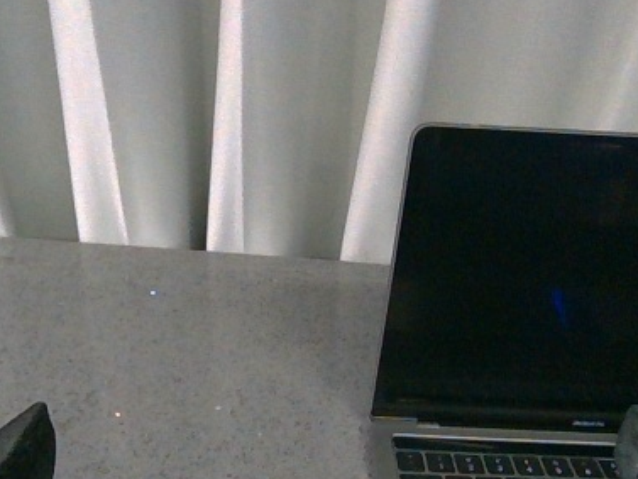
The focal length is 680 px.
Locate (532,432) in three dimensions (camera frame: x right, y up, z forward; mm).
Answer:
(146, -133, 467)

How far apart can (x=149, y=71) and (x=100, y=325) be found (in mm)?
217

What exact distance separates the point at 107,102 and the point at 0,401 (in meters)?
0.261

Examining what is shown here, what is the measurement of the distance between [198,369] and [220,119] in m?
0.214

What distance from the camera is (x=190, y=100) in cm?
60.7

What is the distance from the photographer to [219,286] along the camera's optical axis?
1.977 feet

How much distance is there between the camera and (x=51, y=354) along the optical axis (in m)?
0.500

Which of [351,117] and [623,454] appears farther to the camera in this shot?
[351,117]

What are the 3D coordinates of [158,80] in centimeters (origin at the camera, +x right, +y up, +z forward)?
(-13.8, 13.6, 57.9)

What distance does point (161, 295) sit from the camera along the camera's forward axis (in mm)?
584

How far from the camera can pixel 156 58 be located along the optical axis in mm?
569

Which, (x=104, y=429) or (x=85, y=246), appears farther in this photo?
(x=85, y=246)

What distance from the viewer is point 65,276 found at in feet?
1.971

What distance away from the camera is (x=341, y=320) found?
0.572 metres

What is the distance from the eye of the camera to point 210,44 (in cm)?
59.1

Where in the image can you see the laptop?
(572,379)

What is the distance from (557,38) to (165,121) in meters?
0.339

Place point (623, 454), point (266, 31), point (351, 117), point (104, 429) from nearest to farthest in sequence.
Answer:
point (623, 454) < point (104, 429) < point (266, 31) < point (351, 117)
